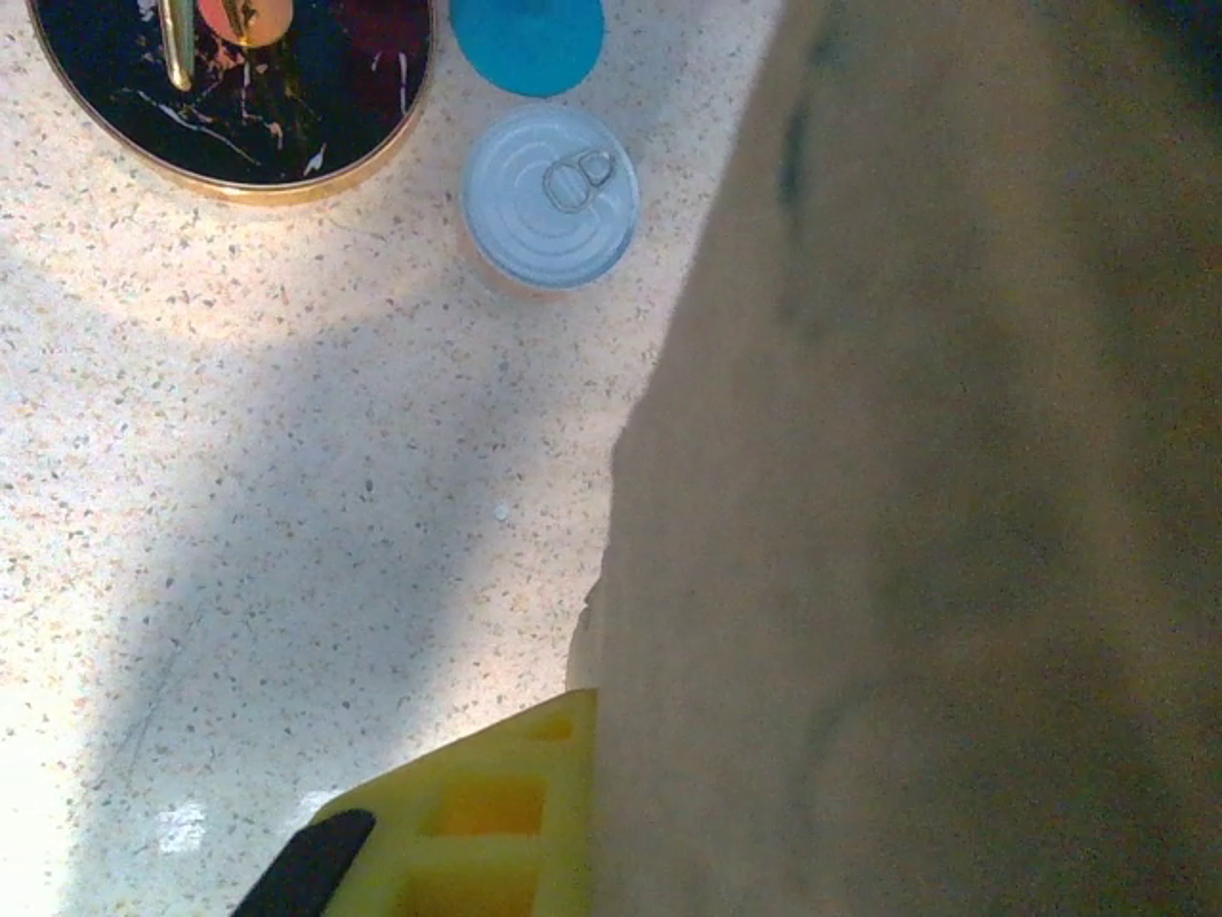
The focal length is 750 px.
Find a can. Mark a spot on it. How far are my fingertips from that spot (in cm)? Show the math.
Where the fingertips would meet: pixel (621, 730), depth ≈ 9.3 cm
Can: pixel (548, 176), depth ≈ 30.4 cm
Forward = object depth - fingertip depth = 30.4 - 9.3 = 21.1 cm
Right of the fingertips ≈ -2.7 cm
Down from the fingertips ≈ -14.9 cm
Straight-line distance = sqrt(forward^2 + right^2 + down^2) = sqrt(21.1^2 + (-2.7)^2 + (-14.9)^2) = 26.0 cm
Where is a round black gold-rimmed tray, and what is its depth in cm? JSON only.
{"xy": [294, 119], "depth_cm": 31.1}
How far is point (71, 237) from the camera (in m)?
0.309
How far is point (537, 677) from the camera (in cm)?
37.9
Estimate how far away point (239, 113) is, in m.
0.305
